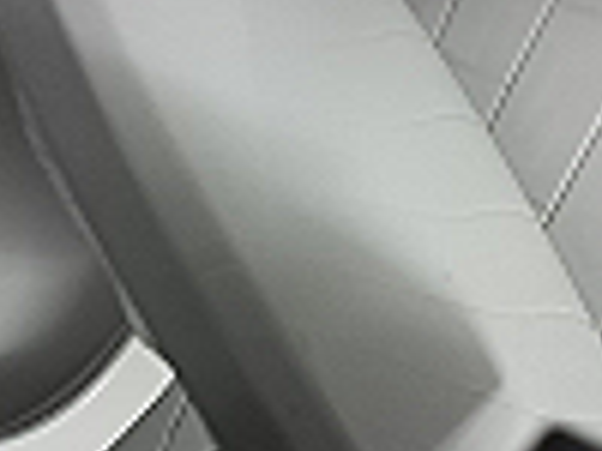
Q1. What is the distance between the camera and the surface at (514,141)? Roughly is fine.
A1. Roughly 43 cm from the viewpoint.

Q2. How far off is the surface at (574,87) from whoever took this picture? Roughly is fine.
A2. 41 cm.

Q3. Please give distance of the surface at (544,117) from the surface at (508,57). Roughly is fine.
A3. ~6 cm

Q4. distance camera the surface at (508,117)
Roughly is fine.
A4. The surface at (508,117) sits about 43 cm away.

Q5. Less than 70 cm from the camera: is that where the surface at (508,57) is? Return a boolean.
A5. True

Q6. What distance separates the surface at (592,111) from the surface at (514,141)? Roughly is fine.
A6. Around 7 cm.

